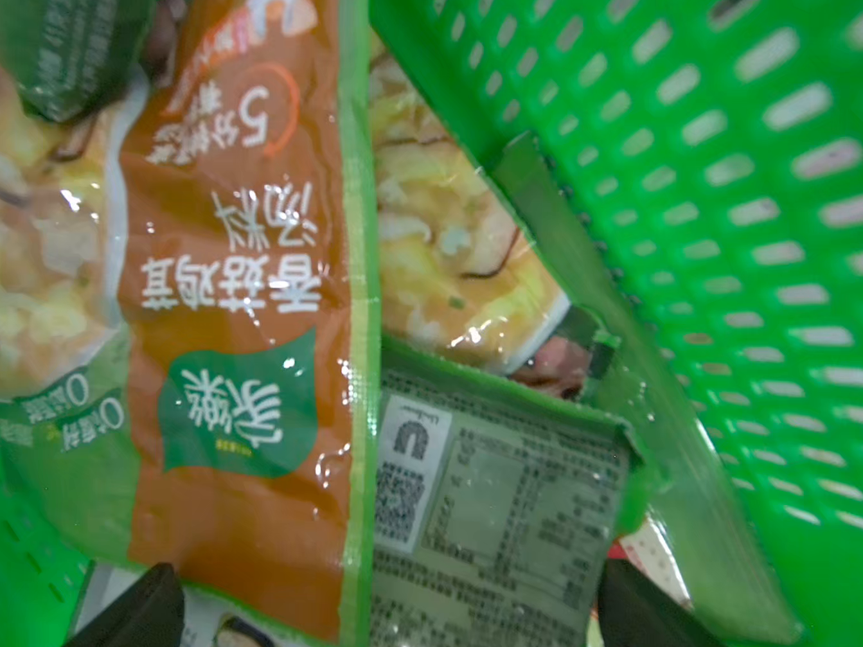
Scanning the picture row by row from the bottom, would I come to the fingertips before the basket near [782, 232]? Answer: yes
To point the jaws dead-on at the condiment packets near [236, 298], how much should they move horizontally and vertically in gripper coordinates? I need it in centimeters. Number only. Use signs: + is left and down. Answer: (2.9, -5.8)
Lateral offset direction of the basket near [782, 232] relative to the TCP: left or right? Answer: right
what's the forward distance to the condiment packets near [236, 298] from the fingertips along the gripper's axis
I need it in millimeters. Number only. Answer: 13
